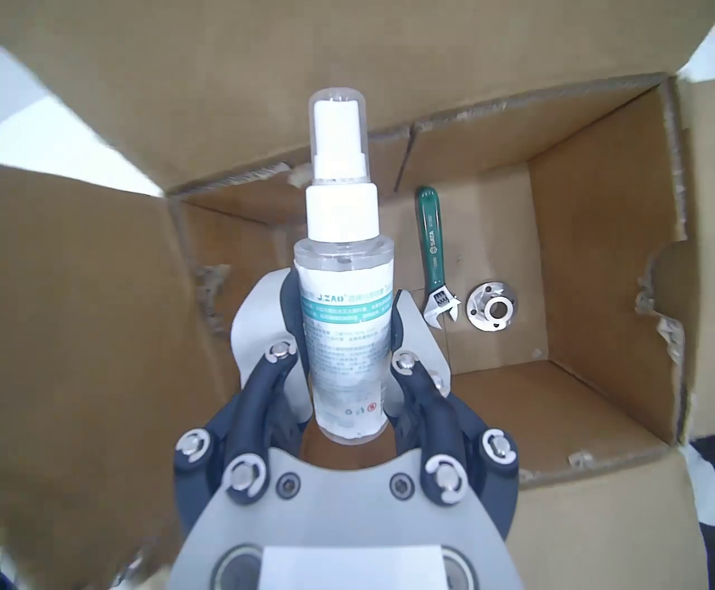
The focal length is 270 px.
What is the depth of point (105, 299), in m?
0.132
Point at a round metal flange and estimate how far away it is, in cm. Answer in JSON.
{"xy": [491, 307], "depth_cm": 29.0}
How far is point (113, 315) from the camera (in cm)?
13.5
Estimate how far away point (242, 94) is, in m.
0.113
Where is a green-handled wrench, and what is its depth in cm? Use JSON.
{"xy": [434, 251], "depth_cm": 28.5}
